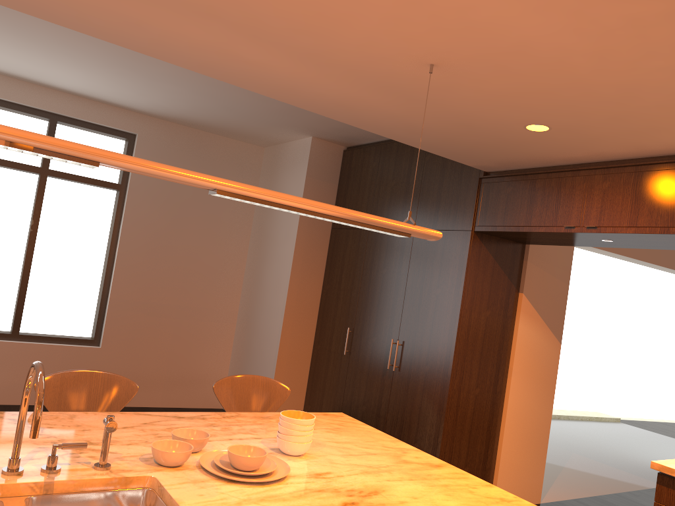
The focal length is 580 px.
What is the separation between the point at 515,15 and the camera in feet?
6.59

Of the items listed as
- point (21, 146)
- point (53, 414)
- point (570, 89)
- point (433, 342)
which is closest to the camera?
point (21, 146)

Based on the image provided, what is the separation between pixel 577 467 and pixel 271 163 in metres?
4.73

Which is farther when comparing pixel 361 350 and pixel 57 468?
pixel 361 350

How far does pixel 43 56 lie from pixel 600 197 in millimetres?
4225

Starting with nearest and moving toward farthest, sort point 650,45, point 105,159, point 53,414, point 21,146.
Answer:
1. point 21,146
2. point 105,159
3. point 650,45
4. point 53,414

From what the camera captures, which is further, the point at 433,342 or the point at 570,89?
the point at 433,342

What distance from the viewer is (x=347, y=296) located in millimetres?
5605

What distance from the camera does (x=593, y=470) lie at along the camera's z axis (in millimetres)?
6338

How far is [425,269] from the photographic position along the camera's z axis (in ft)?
15.6

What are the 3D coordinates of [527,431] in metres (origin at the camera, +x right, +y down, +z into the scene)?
(1.57, 1.47, 4.83)

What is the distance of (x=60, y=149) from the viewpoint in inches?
66.7

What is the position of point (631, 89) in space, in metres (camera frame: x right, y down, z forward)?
(1.25, -0.69, 2.49)

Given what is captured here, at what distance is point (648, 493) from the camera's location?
18.9 feet

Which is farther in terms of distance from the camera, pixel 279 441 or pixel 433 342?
pixel 433 342

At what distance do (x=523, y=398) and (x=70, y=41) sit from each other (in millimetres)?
4392

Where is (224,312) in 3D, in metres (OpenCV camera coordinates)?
(-1.26, 0.67, 6.53)

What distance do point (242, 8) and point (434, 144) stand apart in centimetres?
190

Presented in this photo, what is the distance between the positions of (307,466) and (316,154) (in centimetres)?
415

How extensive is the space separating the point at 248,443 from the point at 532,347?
319 centimetres

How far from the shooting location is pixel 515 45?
224 cm

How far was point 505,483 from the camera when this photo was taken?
15.4 feet

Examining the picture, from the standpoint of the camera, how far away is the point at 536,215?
13.0 feet
